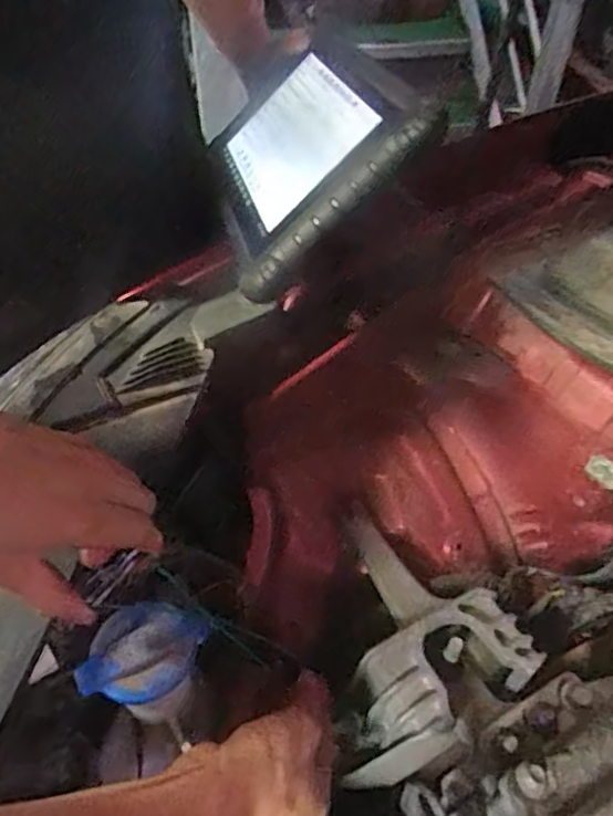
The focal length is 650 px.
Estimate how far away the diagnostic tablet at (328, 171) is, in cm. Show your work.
Endpoints: (239, 290), (430, 101)
Actual size ≈ 20.4 cm
Size in pixels = sqrt((430 - 239)^2 + (290 - 101)^2) = 269 px
Depth = focal length * actual size / size in pixels = 650 * 20.4 / 269 = 49.3 cm
